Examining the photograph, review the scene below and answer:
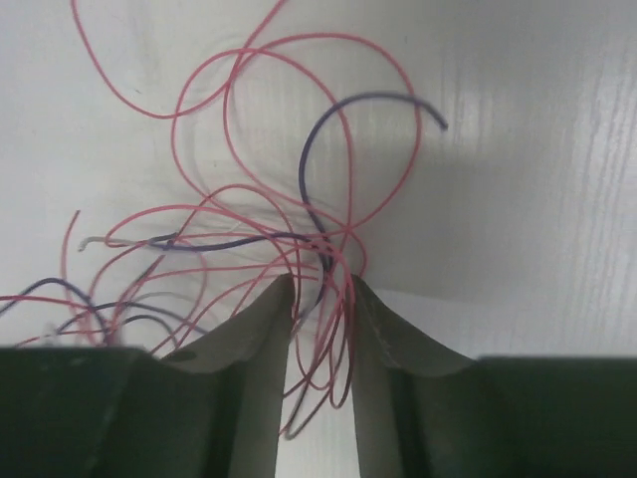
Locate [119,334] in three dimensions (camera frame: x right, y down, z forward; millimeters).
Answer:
(-124, 59, 234)

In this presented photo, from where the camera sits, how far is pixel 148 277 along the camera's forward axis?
0.679 feet

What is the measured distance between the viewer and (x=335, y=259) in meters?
0.152

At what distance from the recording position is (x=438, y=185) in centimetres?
13.0

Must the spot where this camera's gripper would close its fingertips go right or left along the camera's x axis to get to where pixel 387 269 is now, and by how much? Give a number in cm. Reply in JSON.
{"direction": "right", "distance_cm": 2.6}

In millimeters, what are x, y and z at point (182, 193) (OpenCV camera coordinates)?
(-65, -21, 180)

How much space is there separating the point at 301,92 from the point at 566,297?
0.114 m

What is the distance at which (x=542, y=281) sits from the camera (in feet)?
0.410

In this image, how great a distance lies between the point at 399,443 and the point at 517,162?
0.094 m

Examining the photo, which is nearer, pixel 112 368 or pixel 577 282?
pixel 112 368

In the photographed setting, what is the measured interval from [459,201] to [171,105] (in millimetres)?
128

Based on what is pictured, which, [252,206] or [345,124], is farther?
[252,206]

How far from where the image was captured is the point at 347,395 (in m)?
0.173

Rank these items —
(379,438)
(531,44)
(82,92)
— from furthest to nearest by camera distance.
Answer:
(82,92), (531,44), (379,438)

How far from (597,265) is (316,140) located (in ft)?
0.331

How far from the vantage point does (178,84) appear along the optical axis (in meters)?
0.165

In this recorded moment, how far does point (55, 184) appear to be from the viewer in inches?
8.67

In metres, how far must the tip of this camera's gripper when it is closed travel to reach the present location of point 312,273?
0.011

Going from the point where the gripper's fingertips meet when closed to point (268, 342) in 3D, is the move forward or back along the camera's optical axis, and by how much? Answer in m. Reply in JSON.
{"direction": "back", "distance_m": 0.064}

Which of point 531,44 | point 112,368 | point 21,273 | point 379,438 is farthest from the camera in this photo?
point 21,273

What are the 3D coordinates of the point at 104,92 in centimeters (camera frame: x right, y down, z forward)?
(-10.6, -7.0, 18.5)

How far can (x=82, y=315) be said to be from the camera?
24.6 centimetres

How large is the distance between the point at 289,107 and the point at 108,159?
10.9 cm

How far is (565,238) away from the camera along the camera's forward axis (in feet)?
0.390

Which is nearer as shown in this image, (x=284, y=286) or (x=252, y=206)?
(x=284, y=286)

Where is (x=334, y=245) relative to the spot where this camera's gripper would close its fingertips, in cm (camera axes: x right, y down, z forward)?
(0.6, -1.5, 0.1)

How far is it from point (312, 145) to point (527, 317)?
0.097m
